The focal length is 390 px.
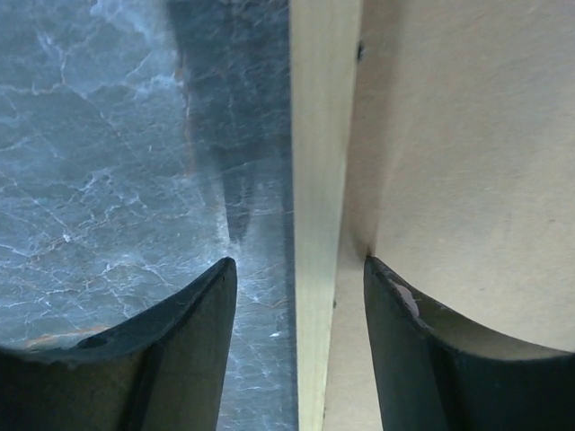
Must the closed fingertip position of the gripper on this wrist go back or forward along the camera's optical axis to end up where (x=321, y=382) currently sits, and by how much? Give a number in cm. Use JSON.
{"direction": "forward", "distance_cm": 8.1}

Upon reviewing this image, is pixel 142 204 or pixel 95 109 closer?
pixel 95 109

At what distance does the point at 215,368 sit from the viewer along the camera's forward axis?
4.32 inches

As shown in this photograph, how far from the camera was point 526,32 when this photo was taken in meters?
0.099

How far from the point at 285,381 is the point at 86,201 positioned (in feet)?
0.526

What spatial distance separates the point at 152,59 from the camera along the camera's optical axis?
0.346 ft

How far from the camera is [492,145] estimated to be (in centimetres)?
12.1

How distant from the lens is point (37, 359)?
41 millimetres

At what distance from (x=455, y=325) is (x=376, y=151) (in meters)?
0.061

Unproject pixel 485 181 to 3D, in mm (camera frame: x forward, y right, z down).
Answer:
(130, 68, -12)

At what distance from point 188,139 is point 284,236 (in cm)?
5.3

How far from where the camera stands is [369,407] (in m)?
0.253

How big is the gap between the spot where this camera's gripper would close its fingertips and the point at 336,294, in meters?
0.033

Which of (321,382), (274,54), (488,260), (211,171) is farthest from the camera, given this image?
(321,382)

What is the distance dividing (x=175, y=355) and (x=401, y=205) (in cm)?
9.2

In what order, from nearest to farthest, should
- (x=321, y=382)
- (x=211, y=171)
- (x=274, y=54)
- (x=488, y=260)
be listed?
(x=274, y=54) → (x=211, y=171) → (x=488, y=260) → (x=321, y=382)

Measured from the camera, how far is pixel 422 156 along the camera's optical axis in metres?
0.124

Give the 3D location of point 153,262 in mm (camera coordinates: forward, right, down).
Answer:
(162, -55, 19)

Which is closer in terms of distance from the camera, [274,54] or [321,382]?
[274,54]

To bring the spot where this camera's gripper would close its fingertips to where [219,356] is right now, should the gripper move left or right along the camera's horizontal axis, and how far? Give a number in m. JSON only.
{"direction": "left", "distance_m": 0.024}

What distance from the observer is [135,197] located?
0.452 ft

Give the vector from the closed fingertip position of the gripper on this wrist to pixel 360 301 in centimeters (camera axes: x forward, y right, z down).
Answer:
(2.6, 2.9, 2.0)

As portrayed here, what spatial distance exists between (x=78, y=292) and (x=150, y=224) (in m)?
0.059

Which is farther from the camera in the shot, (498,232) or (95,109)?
(498,232)

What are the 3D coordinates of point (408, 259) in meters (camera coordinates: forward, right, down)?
(0.156, 0.049, 0.018)

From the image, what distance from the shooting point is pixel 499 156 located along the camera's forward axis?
12.3 centimetres
